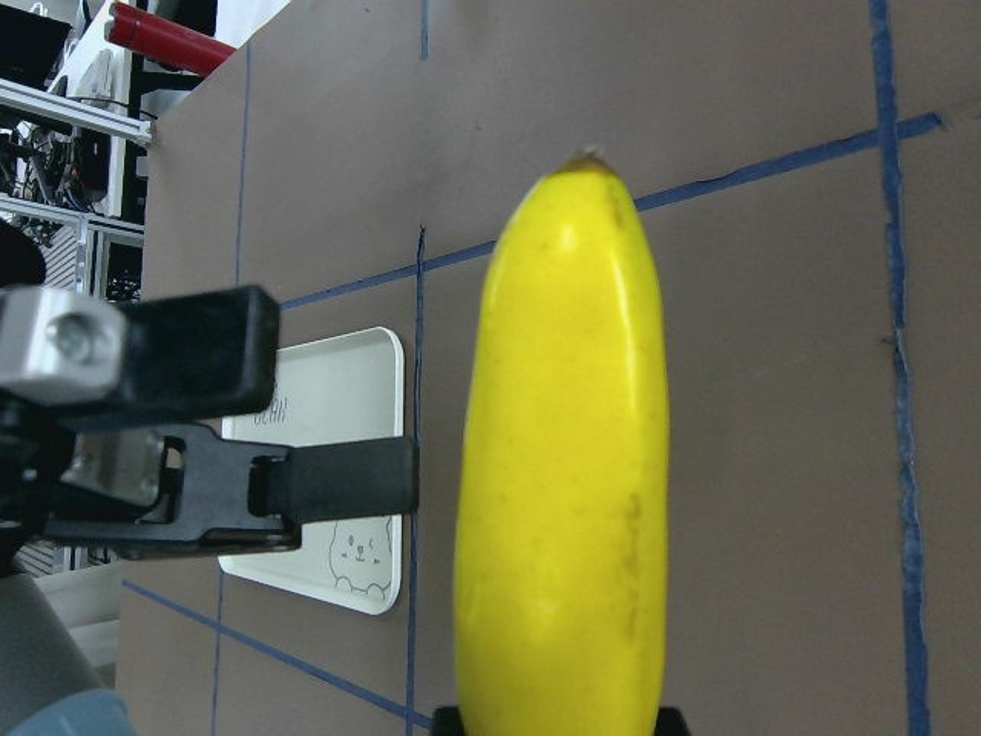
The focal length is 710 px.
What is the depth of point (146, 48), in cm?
113.0
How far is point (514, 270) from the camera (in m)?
0.132
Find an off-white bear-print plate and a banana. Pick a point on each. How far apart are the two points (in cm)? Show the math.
Off-white bear-print plate: at (339, 384), depth ≈ 74.4 cm
Banana: at (560, 575), depth ≈ 11.6 cm
Difference across the image ≈ 17.2 cm
Depth difference = 74.4 - 11.6 = 62.8 cm
Straight-line distance = sqrt(difference across the image^2 + depth difference^2) = sqrt(17.2^2 + 62.8^2) = 65.1 cm
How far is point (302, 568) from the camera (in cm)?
76.2
